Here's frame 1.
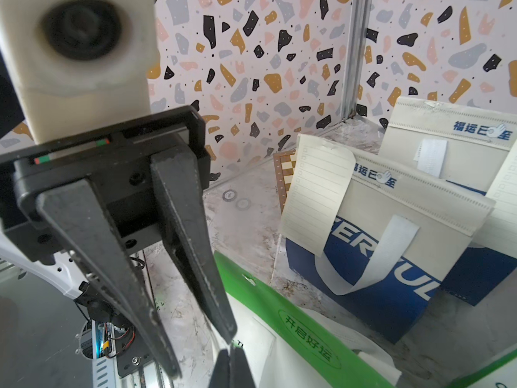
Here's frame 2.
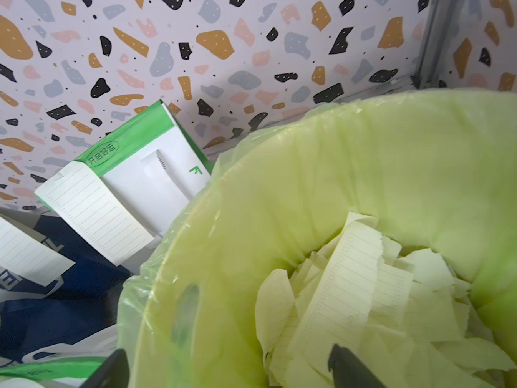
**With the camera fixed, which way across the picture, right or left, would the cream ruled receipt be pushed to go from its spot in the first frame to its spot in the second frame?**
Left.

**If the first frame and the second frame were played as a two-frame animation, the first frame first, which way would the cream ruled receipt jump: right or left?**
Left.

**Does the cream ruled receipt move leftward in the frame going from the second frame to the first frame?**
No.

